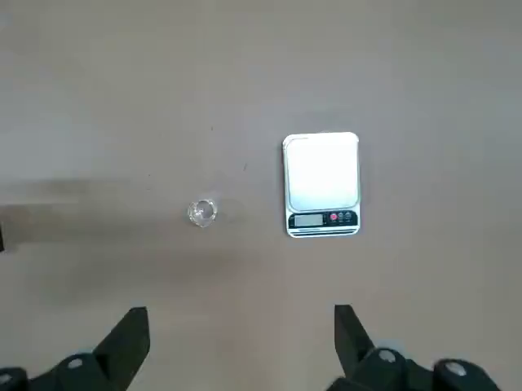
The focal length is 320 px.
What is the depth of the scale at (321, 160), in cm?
63.1
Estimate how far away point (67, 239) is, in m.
0.640
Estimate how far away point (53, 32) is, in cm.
60.2
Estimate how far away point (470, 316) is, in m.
0.665
